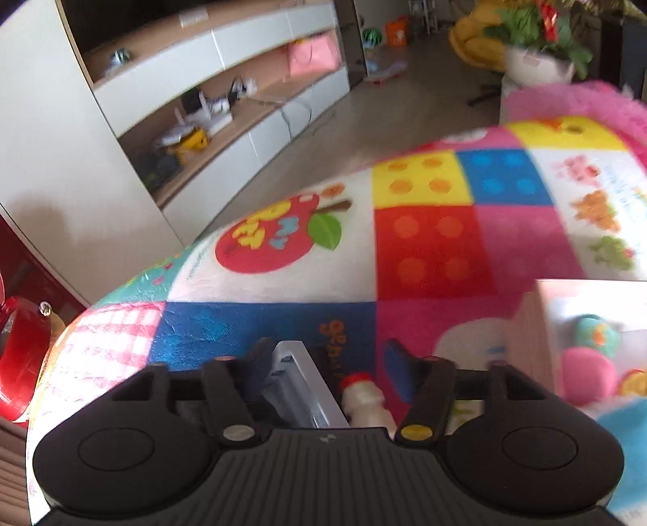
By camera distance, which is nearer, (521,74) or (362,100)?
(521,74)

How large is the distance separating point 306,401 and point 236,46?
1447 mm

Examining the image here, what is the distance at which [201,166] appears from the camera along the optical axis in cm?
110.2

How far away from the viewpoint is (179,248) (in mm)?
1106

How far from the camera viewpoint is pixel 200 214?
3.815ft

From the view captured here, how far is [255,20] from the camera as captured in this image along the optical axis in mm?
1040

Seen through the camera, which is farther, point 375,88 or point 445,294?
point 375,88

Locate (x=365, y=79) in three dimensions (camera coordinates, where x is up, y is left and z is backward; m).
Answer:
(1.539, -0.301, -2.039)

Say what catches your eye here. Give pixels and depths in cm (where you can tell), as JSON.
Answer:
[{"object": "silvery white rectangular case", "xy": [297, 384], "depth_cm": 16.5}, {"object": "teal ball", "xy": [597, 333]}, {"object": "pale pink box", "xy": [526, 336], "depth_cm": 14.6}, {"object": "red cap", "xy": [357, 379], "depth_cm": 17.2}]

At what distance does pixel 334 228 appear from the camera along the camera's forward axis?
10.86 inches

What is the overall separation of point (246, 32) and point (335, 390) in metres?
1.511

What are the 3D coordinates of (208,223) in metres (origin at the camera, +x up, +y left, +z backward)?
(0.208, 0.511, -1.215)

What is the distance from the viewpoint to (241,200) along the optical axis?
4.242 ft

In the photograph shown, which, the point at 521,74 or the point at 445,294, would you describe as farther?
the point at 521,74

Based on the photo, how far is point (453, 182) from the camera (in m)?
0.281

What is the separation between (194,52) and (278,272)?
3.813ft

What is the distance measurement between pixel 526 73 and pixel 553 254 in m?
0.848

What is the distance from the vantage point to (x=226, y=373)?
8.1 centimetres
